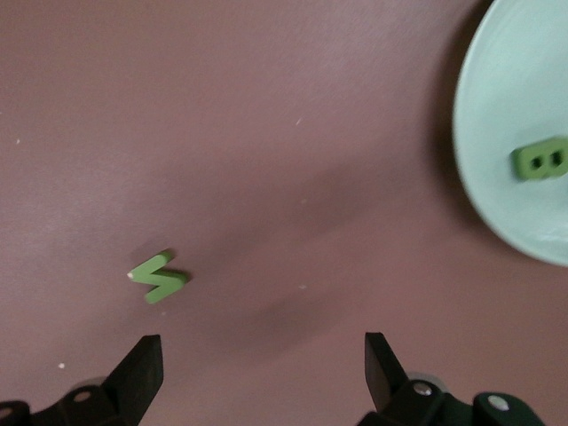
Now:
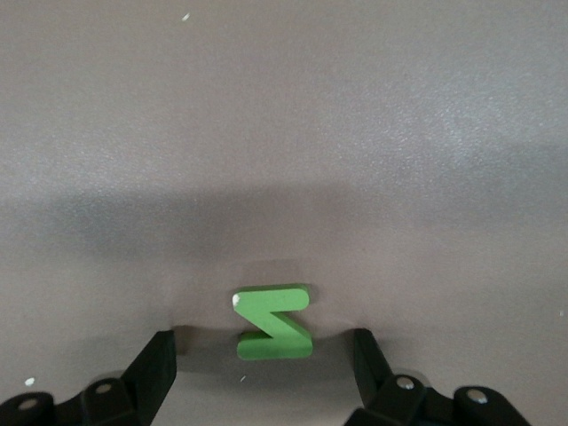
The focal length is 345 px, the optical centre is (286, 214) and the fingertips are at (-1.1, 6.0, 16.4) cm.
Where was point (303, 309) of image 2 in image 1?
[165, 264]
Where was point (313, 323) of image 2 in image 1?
[181, 268]
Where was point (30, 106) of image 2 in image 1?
out of view
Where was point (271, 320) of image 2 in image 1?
[153, 277]
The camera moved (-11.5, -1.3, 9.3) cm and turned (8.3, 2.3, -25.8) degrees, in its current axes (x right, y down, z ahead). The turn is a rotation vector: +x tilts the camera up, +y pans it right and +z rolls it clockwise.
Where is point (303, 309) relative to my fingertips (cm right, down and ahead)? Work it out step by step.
Same point in image 1: (165, 264)
Lens distortion: small
Without the rotation = (165, 264) rotated by (-8.3, -2.3, 25.8) degrees = (126, 252)
Parallax in x = 126 − 303 = -177 px
Pixels from centre = 126 − 286 = -160 px
Depth = (focal length × move right − pixels from centre × move ahead) ÷ parallax = (345 × (-11.5) − (-160) × 9.3) ÷ (-177) = (-3967.5 − (-1488)) ÷ (-177) = -2479.5 ÷ (-177) = 14.0 cm
Right of the camera = (x − centre x) × depth ÷ focal length = (303 − 286) × 14.0 ÷ 345 = 0.7 cm
Down from the camera = (y − centre y) × depth ÷ focal length = (309 − 214) × 14.0 ÷ 345 = 3.9 cm
Offset = (right, down, depth) − fingertips = (0.7, 3.9, 14.0) − (-1.1, 6.0, 16.4) = (1.8, -2.1, -2.4) cm
Between the fingers? no
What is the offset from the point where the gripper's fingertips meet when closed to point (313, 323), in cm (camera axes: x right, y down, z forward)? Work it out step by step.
Same point in image 1: (181, 268)
Lens distortion: small
Without the rotation = (181, 268) rotated by (-8.3, -2.3, 25.8) degrees = (139, 263)
Parallax in x = 139 − 313 = -174 px
Pixels from centre = 139 − 286 = -147 px
Depth = (focal length × move right − pixels from centre × move ahead) ÷ parallax = (345 × (-11.5) − (-147) × 9.3) ÷ (-174) = (-3967.5 − (-1367.1)) ÷ (-174) = -2600.4 ÷ (-174) = 14.9 cm
Right of the camera = (x − centre x) × depth ÷ focal length = (313 − 286) × 14.9 ÷ 345 = 1.2 cm
Down from the camera = (y − centre y) × depth ÷ focal length = (323 − 214) × 14.9 ÷ 345 = 4.7 cm
Offset = (right, down, depth) − fingertips = (1.2, 4.7, 14.9) − (-1.1, 6.0, 16.4) = (2.3, -1.3, -1.5) cm
Between the fingers? maybe
